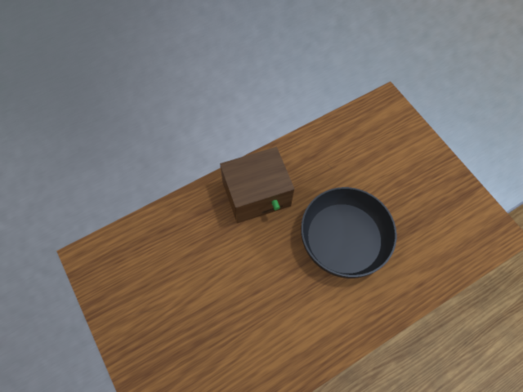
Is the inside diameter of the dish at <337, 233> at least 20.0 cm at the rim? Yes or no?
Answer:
No.
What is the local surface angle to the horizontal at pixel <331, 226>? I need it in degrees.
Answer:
0
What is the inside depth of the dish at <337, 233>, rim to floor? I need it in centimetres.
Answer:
2.4
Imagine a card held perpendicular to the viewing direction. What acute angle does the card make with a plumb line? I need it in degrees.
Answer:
65
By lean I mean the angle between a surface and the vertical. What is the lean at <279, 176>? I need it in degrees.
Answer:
90
